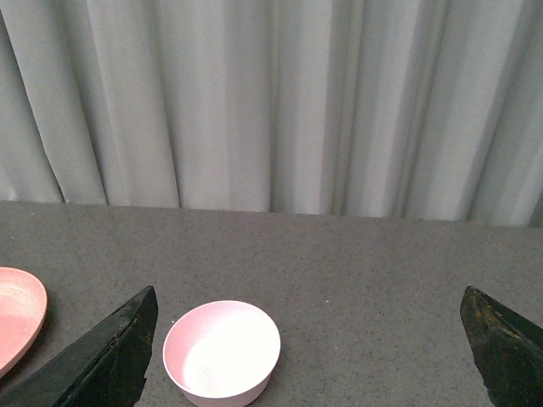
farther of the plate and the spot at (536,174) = spot at (536,174)
